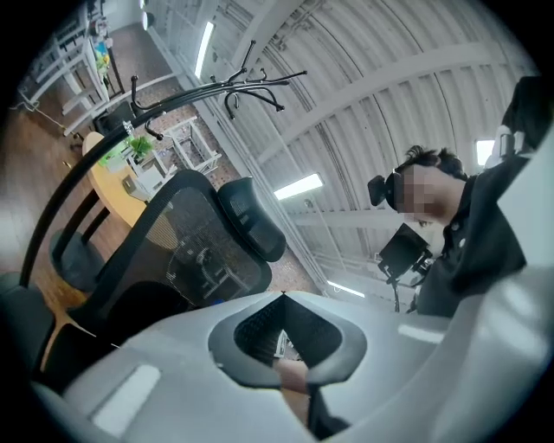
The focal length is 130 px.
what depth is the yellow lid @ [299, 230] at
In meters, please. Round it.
Not in the image.
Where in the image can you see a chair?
[200, 252]
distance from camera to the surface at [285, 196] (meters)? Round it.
Roughly 2.3 metres.
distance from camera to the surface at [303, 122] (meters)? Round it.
Roughly 1.5 metres.
